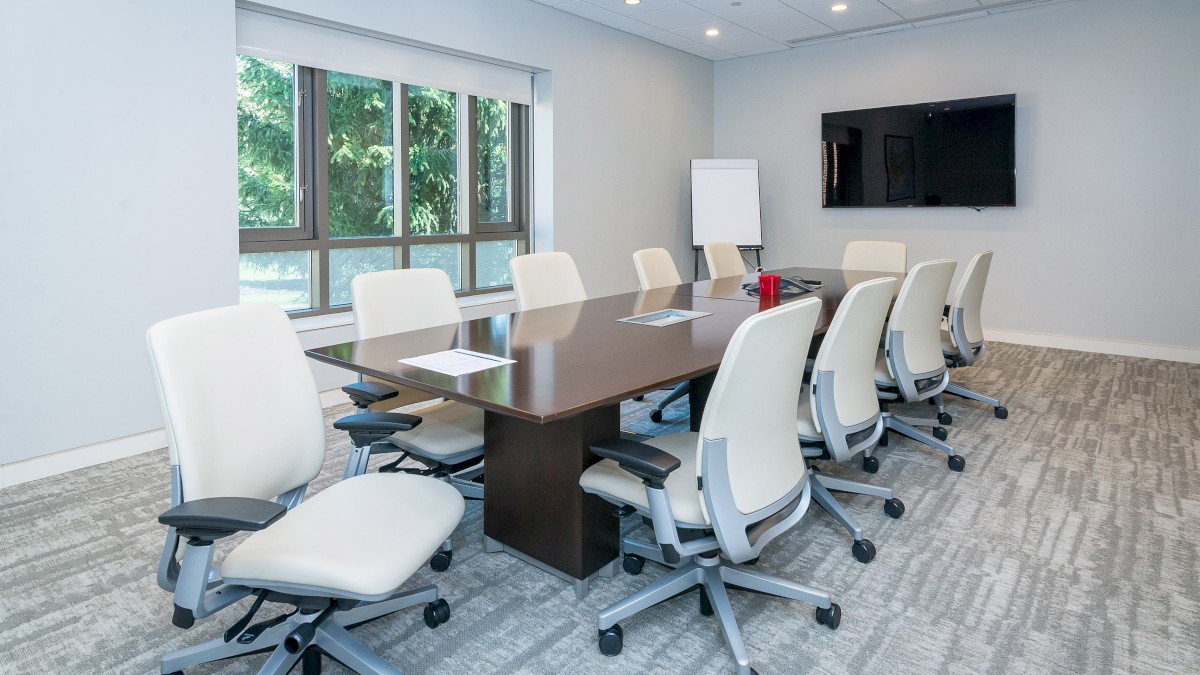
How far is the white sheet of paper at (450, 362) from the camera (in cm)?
244.7
